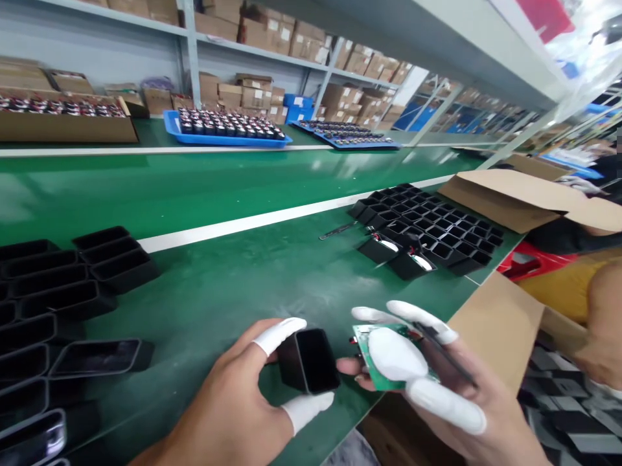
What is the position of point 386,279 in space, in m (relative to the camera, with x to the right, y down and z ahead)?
(0.135, 0.113, 0.395)

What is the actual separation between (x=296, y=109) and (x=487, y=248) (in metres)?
3.536

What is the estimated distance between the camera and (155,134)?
1.956 feet

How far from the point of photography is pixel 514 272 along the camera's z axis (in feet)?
6.037

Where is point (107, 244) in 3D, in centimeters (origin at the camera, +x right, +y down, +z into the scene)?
(-25.0, 1.8, 21.6)

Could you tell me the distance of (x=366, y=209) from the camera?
489 mm

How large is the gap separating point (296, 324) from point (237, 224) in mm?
272

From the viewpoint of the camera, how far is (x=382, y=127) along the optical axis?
4.538 metres

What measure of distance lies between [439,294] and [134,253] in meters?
0.499

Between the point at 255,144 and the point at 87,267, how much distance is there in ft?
2.293

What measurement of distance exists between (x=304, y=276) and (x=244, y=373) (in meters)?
0.205

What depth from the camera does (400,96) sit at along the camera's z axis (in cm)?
412.9

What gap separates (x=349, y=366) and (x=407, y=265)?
0.305 meters

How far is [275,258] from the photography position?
351 mm

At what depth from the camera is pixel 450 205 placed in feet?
2.059

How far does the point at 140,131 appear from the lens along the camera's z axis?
582 mm

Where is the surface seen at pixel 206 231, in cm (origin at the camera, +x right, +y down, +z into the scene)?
(-19.0, -0.5, 34.4)

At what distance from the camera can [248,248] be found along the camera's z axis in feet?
1.130
